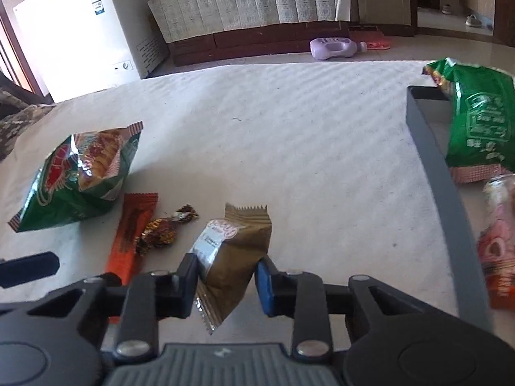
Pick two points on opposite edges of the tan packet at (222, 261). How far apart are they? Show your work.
True span ~ 3.0 cm
Endpoints: (193, 245), (251, 277)
Apparent span = sqrt((251 - 193)**2 + (277 - 245)**2) = 66 px
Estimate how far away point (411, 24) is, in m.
1.643
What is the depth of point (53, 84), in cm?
202.9
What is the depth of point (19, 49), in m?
1.918
